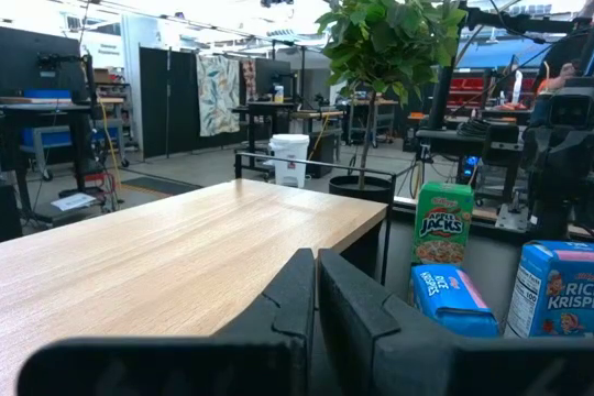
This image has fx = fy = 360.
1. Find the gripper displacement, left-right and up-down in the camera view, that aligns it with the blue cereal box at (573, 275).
I'd say 0.238 metres right and 0.107 metres down.
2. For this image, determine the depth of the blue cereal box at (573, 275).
Depth: 0.301 metres.
